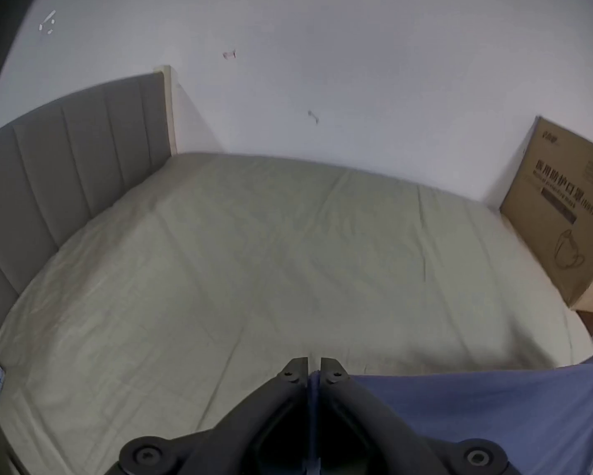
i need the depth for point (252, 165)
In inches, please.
31.1 inches.
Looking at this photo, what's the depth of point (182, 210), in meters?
0.544 meters.
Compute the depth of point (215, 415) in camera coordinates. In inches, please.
8.5 inches.
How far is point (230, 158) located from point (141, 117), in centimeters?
37.3 centimeters.
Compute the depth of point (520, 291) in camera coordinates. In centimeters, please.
40.6 centimeters.
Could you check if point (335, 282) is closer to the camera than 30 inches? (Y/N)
Y.
